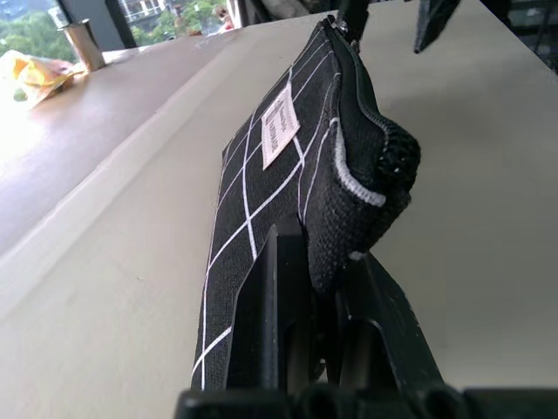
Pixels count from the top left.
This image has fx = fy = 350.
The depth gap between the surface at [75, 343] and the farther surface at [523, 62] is thirteen centimetres.
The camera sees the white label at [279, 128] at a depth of sixteen centimetres.
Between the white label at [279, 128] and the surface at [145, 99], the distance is twenty-nine centimetres.
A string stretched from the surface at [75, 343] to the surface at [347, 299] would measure fourteen centimetres.
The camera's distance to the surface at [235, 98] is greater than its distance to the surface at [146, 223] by thirteen centimetres.
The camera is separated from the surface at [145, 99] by thirty-nine centimetres.
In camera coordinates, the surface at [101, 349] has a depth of fourteen centimetres.
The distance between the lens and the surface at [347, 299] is six centimetres.
